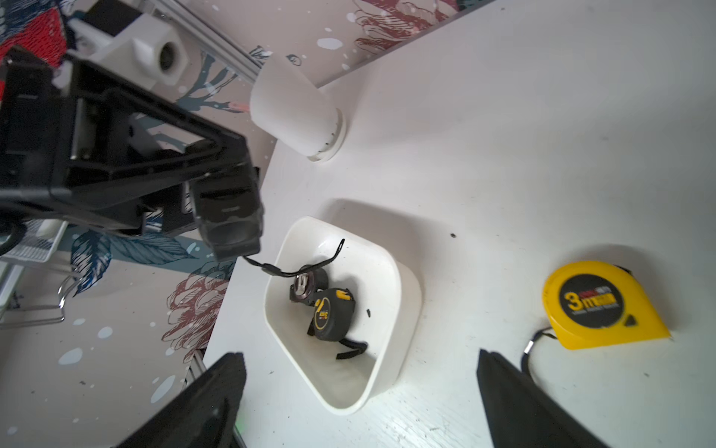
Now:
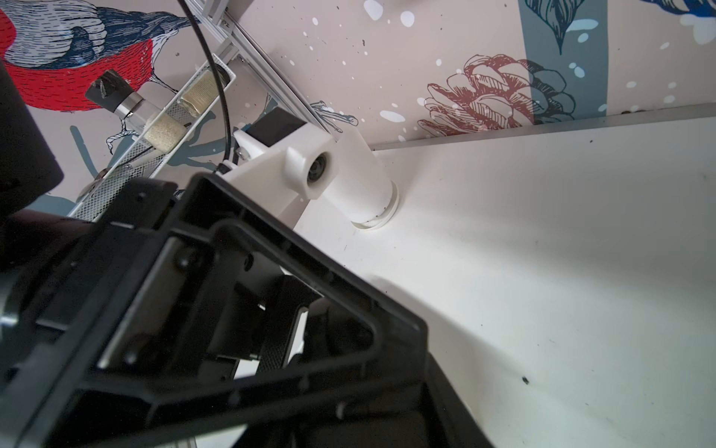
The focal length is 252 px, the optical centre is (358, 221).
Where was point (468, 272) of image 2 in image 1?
[407, 166]
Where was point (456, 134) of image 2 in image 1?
[392, 45]
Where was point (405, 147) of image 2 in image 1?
[348, 73]
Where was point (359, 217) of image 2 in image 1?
[311, 149]
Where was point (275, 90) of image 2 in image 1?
[208, 44]
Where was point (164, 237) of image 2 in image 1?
moved
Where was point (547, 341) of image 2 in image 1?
[469, 198]
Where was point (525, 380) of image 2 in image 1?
[453, 235]
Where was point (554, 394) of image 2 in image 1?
[474, 237]
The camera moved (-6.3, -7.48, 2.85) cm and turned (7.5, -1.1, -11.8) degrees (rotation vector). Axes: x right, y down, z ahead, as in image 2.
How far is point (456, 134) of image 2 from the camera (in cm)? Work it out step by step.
Same point in image 1: (392, 45)
Lens distortion: small, but non-square pixels can throw off triangulation
Estimated depth ≈ 52.5 cm
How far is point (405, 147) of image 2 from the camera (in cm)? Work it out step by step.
Same point in image 1: (348, 73)
Lens distortion: small, but non-square pixels can throw off triangulation
Estimated depth ≈ 59.1 cm
